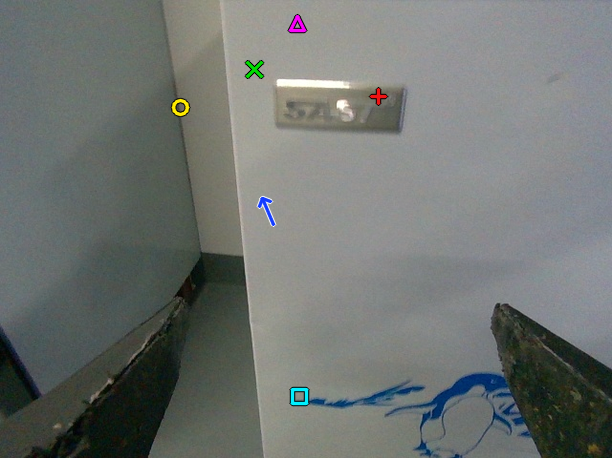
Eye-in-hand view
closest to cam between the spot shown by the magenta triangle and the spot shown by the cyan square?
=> The spot shown by the magenta triangle.
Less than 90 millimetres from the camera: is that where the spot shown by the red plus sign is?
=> No.
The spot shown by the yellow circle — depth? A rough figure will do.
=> 860 millimetres.
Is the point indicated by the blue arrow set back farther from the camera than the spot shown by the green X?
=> Yes.
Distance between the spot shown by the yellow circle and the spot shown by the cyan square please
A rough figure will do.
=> 729 millimetres.
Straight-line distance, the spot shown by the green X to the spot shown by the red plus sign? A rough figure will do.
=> 70 millimetres.
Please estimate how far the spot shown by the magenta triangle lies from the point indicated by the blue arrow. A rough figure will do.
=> 106 millimetres.
